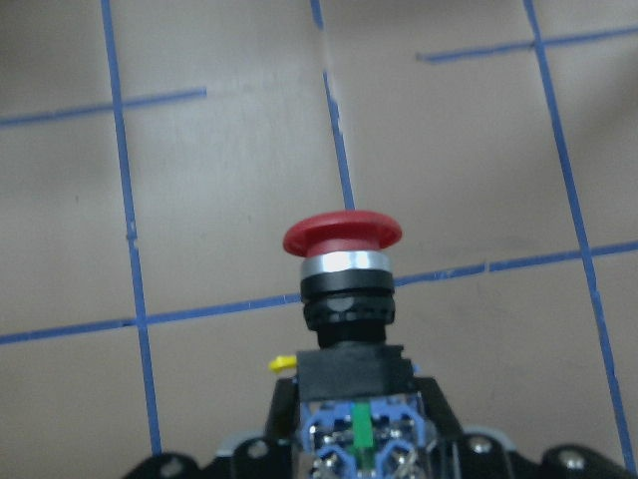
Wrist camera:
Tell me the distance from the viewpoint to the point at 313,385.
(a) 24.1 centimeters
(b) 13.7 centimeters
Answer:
b
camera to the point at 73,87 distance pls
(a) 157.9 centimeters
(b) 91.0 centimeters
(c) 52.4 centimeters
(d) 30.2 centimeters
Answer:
c
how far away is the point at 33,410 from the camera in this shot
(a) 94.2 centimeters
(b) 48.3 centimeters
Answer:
b
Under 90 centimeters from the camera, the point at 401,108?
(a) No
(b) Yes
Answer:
b
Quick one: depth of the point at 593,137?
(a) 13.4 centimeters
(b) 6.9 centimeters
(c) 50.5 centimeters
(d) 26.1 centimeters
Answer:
c
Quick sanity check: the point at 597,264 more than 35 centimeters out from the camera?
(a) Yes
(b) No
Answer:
a
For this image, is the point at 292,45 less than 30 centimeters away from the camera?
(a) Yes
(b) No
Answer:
b
